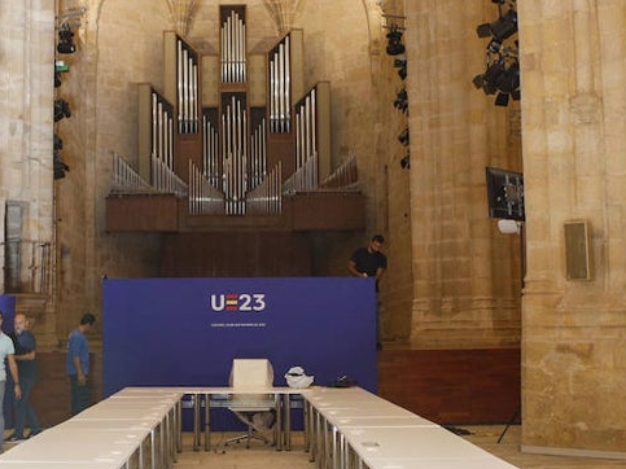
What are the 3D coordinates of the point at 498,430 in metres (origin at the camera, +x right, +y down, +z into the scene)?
(1.94, 2.08, 11.58)

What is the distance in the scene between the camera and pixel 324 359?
1185 centimetres

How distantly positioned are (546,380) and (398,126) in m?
12.1

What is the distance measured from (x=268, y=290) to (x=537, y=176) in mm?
3506

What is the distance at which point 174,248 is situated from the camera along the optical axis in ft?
78.8

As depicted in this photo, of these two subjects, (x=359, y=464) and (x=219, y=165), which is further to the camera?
(x=219, y=165)

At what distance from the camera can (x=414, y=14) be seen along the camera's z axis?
15979 mm

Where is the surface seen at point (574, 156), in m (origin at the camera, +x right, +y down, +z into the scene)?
(2.24, -0.68, 9.47)

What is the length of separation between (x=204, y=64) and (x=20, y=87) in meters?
10.5

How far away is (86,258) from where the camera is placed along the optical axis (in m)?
22.0

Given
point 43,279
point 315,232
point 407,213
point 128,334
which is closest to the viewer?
point 128,334

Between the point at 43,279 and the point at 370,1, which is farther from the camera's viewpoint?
the point at 370,1

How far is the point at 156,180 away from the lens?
23518mm

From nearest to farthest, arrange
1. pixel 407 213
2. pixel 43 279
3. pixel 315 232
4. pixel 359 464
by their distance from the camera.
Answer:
pixel 359 464, pixel 43 279, pixel 407 213, pixel 315 232

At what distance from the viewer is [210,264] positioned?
2392cm

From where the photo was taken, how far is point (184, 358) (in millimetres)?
11696

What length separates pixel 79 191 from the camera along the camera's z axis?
21577 mm

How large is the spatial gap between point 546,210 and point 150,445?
4278 mm

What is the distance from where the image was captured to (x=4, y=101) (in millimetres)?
14854

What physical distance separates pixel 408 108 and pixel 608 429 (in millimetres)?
8333

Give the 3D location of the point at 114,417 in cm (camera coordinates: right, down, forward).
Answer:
(-124, 115, 653)

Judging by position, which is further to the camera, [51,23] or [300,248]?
[300,248]

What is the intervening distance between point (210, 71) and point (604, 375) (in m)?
17.6
